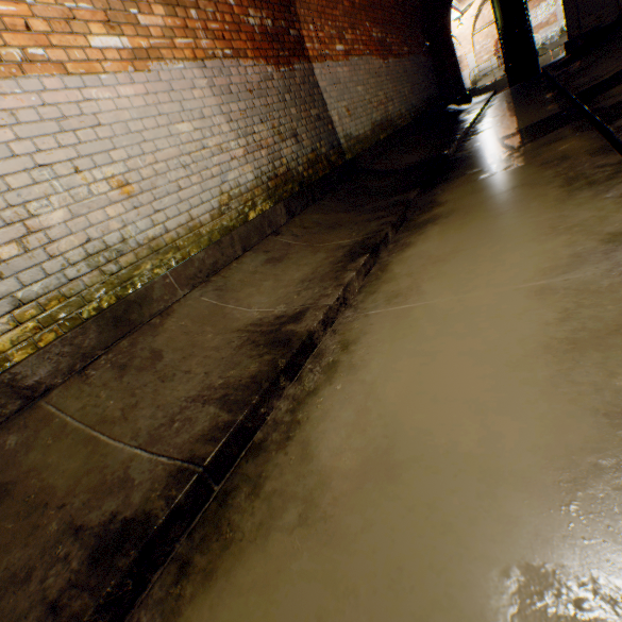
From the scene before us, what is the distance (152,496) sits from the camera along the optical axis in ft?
4.27

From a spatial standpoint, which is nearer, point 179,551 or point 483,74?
point 179,551

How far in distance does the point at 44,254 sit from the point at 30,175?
537 mm

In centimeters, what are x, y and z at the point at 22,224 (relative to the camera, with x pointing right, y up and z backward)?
(-188, 56, -220)

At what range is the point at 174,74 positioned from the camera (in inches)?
131

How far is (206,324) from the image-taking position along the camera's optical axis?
2.52m

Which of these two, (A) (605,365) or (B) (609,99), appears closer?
(A) (605,365)

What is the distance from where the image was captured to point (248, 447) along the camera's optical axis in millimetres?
1515

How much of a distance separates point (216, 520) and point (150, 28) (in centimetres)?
408

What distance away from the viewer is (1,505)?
4.91 feet

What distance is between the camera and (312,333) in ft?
6.64

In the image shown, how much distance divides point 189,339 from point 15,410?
103 centimetres

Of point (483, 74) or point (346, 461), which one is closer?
point (346, 461)

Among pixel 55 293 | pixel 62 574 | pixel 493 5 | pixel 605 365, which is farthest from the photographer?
pixel 493 5

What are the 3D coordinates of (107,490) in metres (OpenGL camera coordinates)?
(-0.87, -0.77, -1.43)

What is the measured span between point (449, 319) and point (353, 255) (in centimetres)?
135

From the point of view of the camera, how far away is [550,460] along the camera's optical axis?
0.89 meters

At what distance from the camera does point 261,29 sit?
4.53m

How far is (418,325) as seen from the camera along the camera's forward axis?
1739mm

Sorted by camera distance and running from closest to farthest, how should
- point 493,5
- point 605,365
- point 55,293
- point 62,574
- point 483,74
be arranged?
point 605,365, point 62,574, point 55,293, point 493,5, point 483,74

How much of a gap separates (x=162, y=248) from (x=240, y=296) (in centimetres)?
84

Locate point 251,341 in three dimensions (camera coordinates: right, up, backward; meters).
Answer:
(-0.38, -0.20, -2.18)

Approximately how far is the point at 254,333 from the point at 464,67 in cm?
2993
